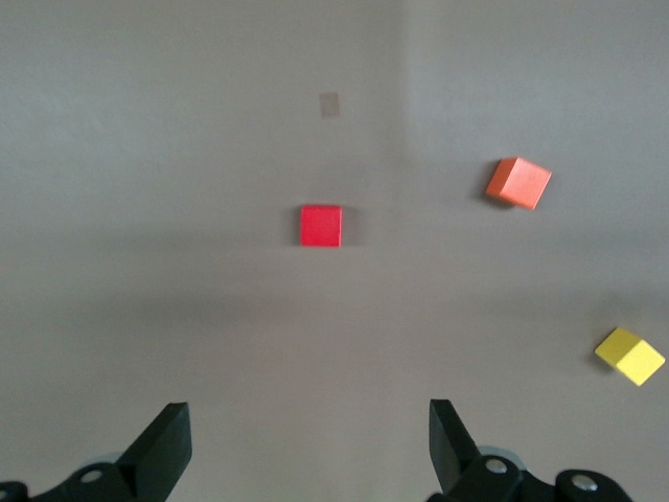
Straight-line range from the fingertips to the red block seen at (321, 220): 0.35 m.
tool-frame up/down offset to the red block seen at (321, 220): 0.08 m up.
